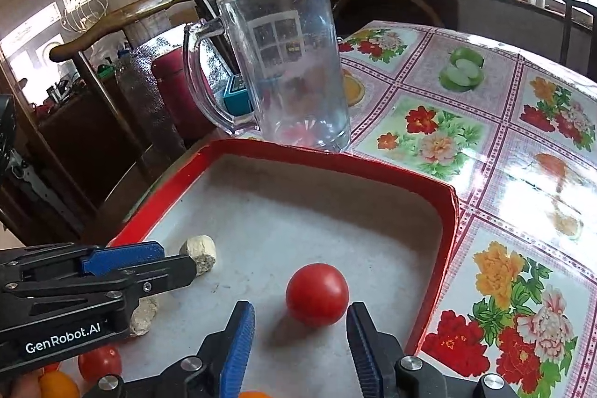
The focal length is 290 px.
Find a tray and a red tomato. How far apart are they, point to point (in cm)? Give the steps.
Tray: pixel (276, 209), depth: about 20.7 cm
Red tomato: pixel (318, 289), depth: about 13.3 cm
Difference across the image: about 5.0 cm
Depth difference = 20.7 - 13.3 = 7.4 cm
Straight-line distance = sqrt(difference across the image^2 + depth difference^2) = sqrt(5.0^2 + 7.4^2) = 8.9 cm
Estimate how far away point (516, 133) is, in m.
0.200
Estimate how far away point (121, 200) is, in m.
0.334
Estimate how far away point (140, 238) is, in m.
0.202
